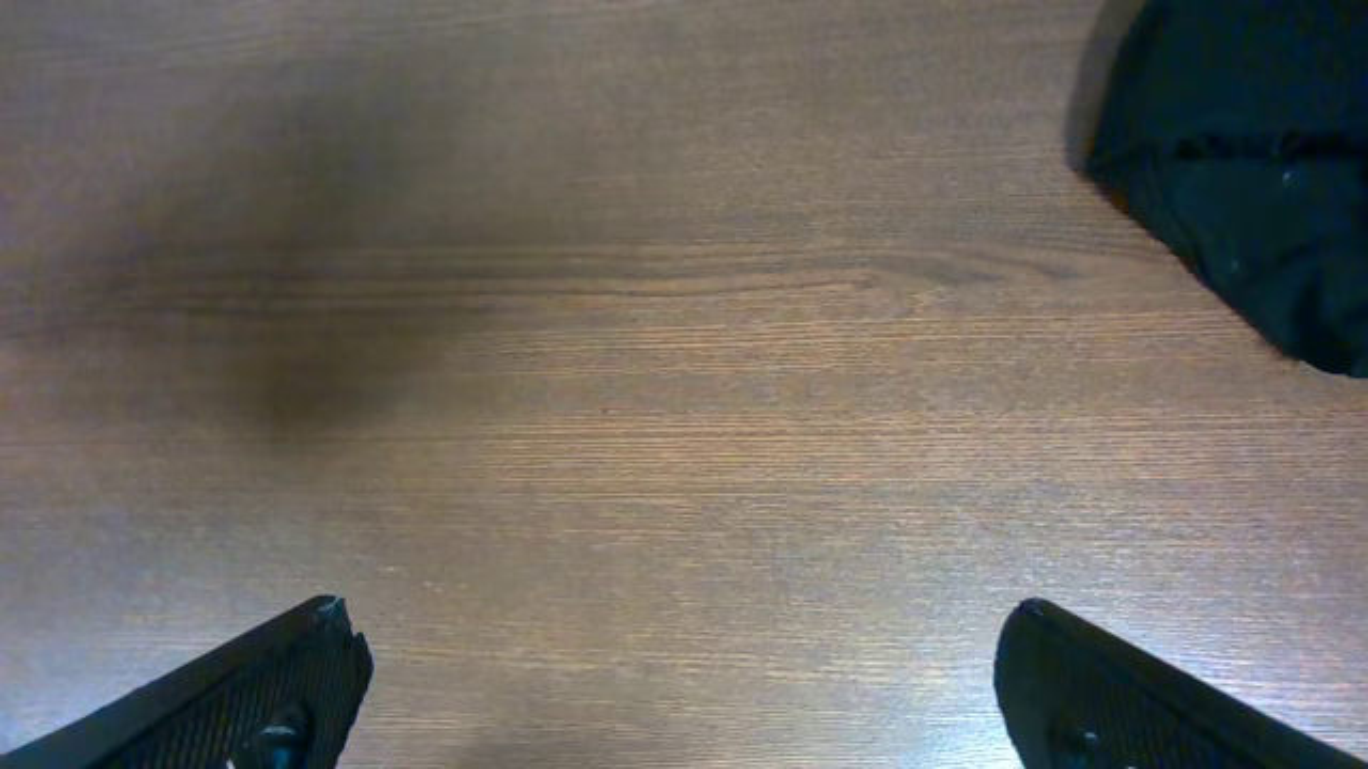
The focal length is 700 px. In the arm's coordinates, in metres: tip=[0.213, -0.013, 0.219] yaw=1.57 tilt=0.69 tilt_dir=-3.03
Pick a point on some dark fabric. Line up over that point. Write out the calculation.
Dark fabric: at (1227, 159)
Where the gripper would land: (726, 585)
Offset right in the image ~ 0.225 m
Offset up in the image ~ 0.185 m
Image right, in the arm's axes = (cos(yaw), sin(yaw)) = (cos(1.57), sin(1.57)) = (0.001, 1.000)
Image up, in the arm's axes = (-sin(yaw), cos(yaw)) = (-1.000, 0.001)
Move = offset right * image right + offset up * image up = 0.225 * (0.001, 1.000) + 0.185 * (-1.000, 0.001) = (-0.185, 0.225) m
New position = tip + move = (0.213, -0.013) + (-0.185, 0.225) = (0.028, 0.212) m
Length of the move = sqrt((-0.185)**2 + 0.225**2) = 0.291 m
Lined up before moving (within 0.02 m)? 0.291 >= 0.02, so no
